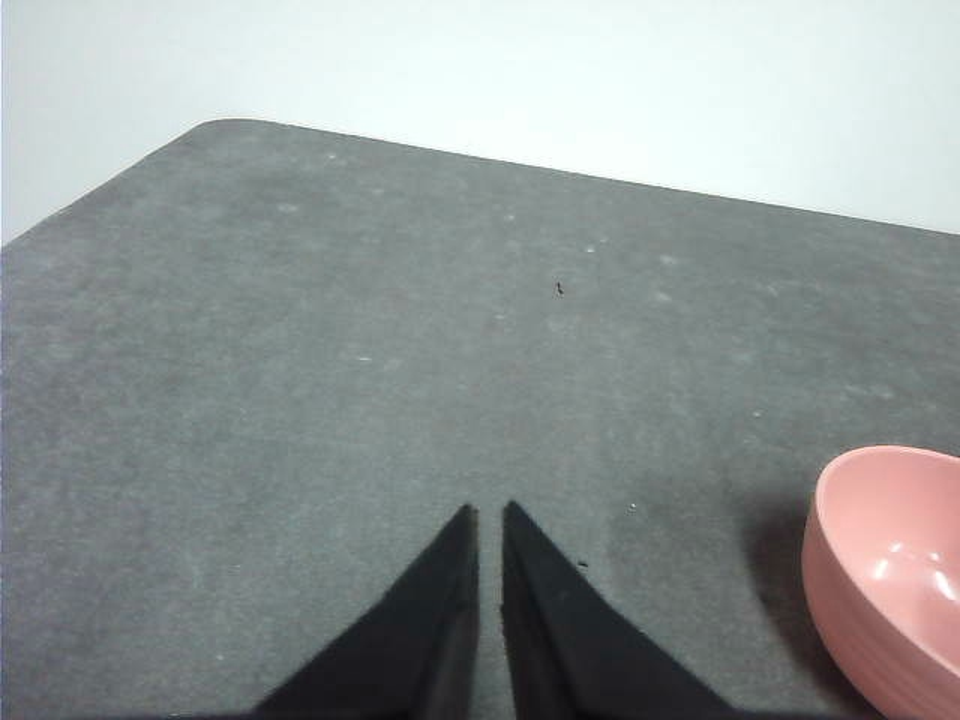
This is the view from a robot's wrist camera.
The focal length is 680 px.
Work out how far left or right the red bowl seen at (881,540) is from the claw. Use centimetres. right by 15.6 cm
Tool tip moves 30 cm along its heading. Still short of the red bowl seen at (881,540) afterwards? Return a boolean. false
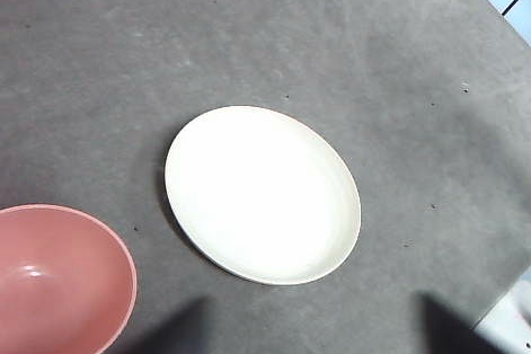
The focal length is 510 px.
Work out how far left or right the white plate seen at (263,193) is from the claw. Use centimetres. left by 5.3 cm
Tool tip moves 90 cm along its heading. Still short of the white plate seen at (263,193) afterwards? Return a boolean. false
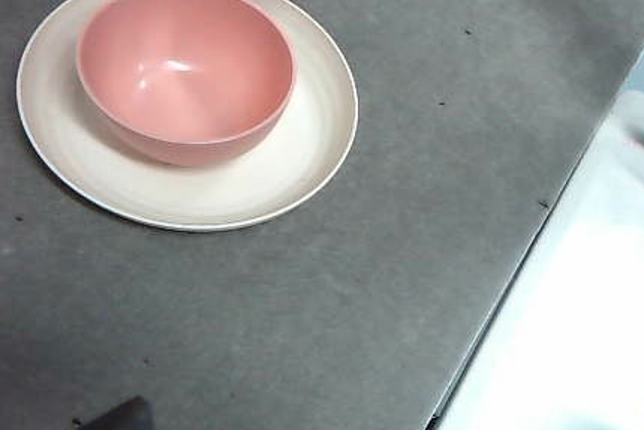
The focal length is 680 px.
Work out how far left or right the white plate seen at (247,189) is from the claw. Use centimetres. left by 9.9 cm
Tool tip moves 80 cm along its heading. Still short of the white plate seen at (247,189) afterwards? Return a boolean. false
